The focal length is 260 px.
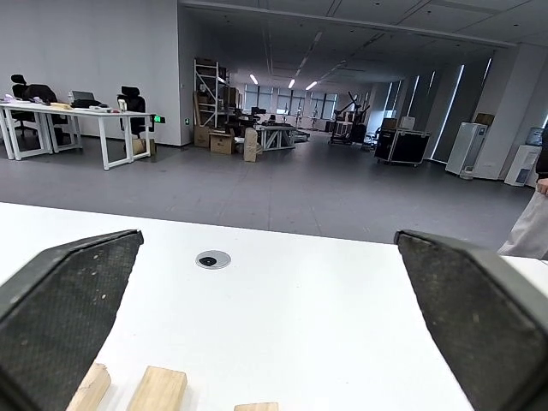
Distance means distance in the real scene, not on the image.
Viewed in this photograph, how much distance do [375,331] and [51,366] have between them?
0.33 meters

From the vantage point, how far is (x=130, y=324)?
29.7 centimetres

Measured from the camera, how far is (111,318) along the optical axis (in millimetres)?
85

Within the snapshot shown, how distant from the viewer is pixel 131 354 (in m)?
0.26

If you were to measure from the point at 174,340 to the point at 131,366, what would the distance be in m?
0.04

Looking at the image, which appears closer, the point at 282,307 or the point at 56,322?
the point at 56,322

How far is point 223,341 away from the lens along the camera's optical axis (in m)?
0.29

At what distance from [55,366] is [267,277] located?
0.34 m

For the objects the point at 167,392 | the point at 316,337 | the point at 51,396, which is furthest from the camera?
the point at 316,337

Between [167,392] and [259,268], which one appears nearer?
[167,392]

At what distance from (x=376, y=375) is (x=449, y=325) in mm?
240

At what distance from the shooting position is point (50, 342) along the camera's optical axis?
0.06 m

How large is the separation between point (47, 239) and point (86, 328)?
19.27 inches

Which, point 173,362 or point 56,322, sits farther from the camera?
point 173,362

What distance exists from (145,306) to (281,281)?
0.19m

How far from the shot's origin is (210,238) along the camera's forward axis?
49.4 centimetres

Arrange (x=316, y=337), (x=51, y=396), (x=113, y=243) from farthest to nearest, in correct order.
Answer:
(x=316, y=337) > (x=113, y=243) > (x=51, y=396)

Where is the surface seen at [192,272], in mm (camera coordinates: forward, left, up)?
(396, 119, -76)

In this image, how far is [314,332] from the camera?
309 millimetres

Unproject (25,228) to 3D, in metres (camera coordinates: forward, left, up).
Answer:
(0.463, 0.438, -0.009)

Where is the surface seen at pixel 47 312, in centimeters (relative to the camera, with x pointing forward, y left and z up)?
(6.0, 5.2, -2.1)

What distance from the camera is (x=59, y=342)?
0.212ft

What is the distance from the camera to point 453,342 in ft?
0.23
